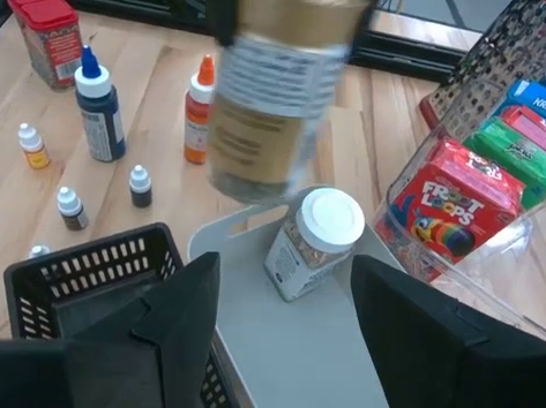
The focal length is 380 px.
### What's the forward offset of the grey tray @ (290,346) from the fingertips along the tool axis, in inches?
5.8 in

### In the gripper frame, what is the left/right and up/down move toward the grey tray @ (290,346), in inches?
0.6 in right / 6.3 in down

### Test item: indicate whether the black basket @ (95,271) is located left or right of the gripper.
left

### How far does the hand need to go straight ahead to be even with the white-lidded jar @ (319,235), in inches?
4.9 in

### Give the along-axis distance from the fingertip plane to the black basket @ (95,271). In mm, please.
152 mm

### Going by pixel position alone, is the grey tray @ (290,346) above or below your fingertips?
below

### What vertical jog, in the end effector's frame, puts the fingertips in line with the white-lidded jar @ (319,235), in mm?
49 mm down

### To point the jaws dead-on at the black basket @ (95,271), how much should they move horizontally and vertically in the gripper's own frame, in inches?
5.3 in left / 3.7 in down

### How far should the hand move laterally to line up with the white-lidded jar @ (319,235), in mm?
28 mm right

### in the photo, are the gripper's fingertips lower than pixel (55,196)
yes

